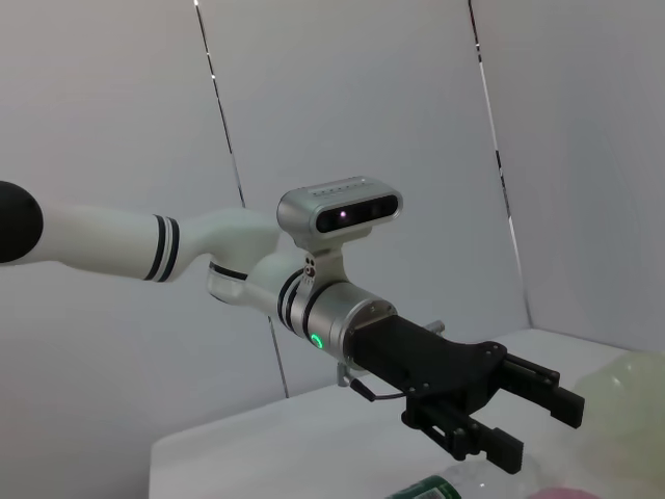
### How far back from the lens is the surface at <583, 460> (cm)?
55.9 cm.

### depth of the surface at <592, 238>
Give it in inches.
32.5 in.

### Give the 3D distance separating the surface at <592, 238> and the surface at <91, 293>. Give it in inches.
26.3 in.

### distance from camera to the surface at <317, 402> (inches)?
34.3 in.

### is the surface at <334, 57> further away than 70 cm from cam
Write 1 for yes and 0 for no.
1

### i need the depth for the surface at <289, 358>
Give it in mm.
932 mm.

